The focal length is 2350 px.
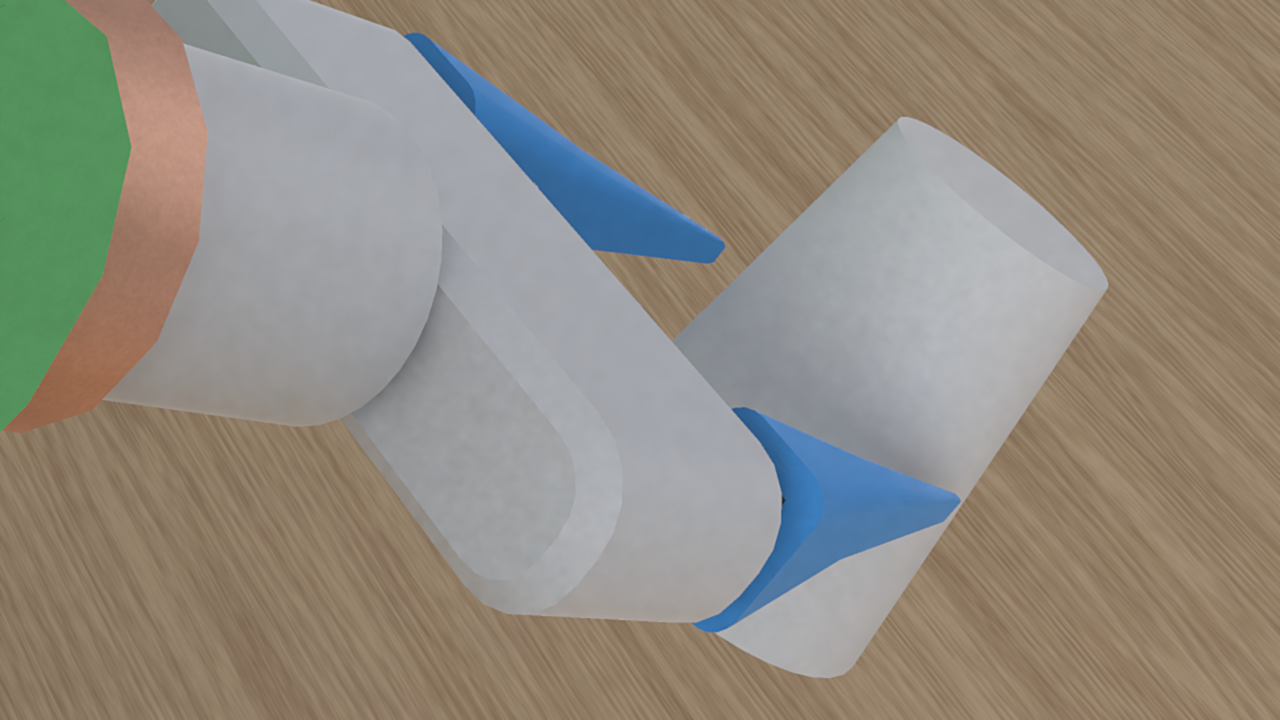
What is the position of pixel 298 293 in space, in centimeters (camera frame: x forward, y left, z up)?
(34.4, 5.0, 1.0)

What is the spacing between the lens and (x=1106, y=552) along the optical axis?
1952 mm

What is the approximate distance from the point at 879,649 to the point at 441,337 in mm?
1495

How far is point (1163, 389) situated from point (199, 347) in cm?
185.8

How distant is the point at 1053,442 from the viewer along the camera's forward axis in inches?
80.25

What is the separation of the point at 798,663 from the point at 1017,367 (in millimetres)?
80

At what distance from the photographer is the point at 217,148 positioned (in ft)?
1.080

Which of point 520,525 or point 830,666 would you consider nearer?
point 520,525

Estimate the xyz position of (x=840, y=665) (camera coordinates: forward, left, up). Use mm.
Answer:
(522, -45, -68)

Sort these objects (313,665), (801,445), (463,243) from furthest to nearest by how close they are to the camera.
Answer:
(313,665)
(801,445)
(463,243)

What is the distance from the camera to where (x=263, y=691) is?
1696 mm

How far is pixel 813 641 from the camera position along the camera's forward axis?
509mm

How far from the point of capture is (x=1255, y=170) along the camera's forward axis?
238.8 centimetres

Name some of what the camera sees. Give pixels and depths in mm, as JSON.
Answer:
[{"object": "cup", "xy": [894, 353], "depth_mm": 487}]

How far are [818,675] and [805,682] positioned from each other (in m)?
1.291

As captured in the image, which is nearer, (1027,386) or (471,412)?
(471,412)

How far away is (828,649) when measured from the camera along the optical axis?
1.684 ft

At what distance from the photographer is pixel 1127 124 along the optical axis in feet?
7.897
